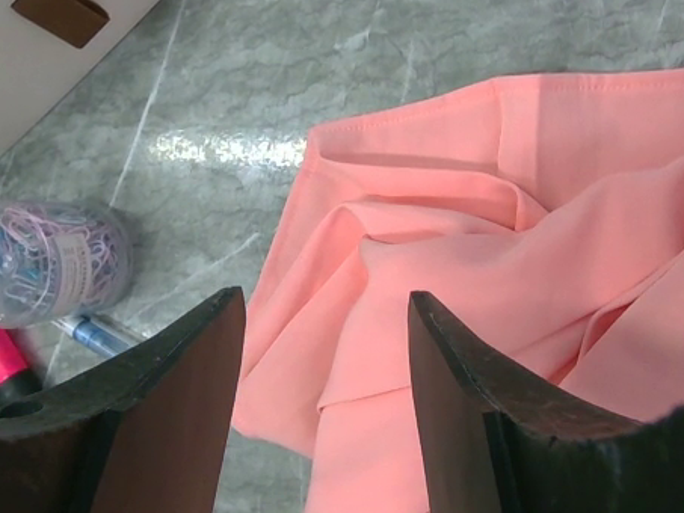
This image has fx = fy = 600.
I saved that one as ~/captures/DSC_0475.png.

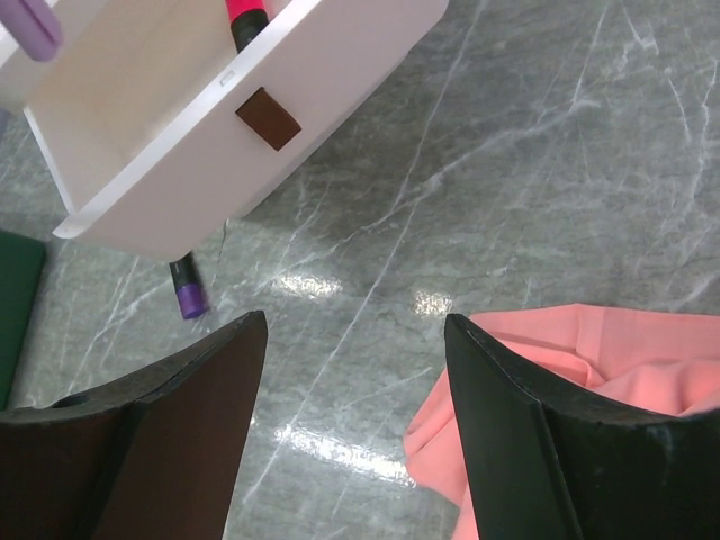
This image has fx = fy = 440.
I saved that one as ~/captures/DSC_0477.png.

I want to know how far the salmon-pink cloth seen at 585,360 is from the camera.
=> 32.4 centimetres
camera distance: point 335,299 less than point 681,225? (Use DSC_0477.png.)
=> no
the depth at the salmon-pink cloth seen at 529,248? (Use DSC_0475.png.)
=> 19.8 centimetres
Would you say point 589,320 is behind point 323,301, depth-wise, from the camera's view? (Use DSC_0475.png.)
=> no
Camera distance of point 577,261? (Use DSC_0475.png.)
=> 20.1 centimetres
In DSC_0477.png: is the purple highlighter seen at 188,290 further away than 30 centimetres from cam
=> yes
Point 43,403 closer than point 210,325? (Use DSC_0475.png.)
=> yes
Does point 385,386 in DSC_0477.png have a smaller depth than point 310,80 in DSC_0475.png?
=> no
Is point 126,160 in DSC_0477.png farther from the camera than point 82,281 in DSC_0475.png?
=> yes
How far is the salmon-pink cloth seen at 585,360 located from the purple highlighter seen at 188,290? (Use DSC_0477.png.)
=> 38.9 centimetres
